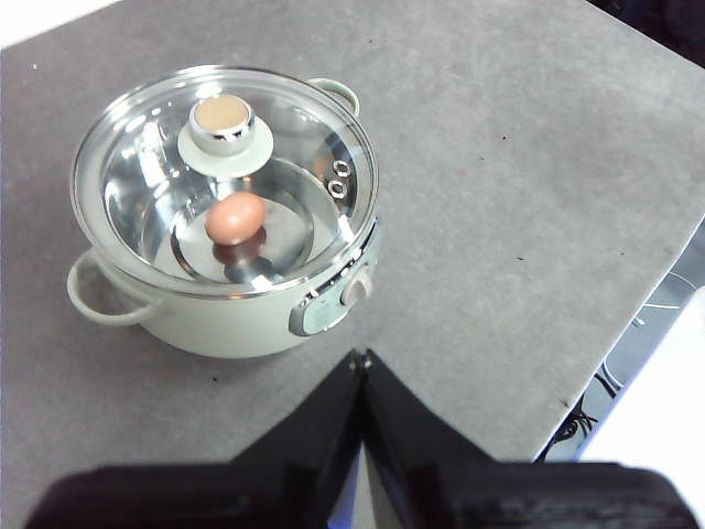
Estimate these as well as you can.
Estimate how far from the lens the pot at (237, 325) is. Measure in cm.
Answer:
38.7
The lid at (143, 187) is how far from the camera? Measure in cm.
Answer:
44.0
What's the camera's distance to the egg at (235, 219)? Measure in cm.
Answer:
45.6
